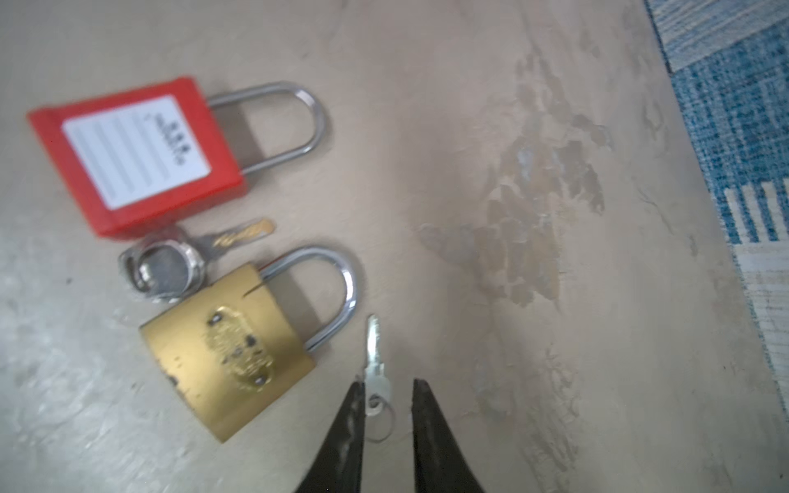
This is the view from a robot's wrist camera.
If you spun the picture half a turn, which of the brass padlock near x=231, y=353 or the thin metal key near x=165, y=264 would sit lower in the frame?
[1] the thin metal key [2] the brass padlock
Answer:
[1] the thin metal key
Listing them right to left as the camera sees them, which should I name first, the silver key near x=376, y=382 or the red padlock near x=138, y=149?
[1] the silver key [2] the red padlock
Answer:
[1] the silver key
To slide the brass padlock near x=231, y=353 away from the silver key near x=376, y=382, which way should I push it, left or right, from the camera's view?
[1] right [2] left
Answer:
[2] left
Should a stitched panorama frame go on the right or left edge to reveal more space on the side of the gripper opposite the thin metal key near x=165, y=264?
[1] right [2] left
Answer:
[1] right
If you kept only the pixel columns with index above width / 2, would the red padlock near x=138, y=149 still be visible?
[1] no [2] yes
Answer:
[1] no
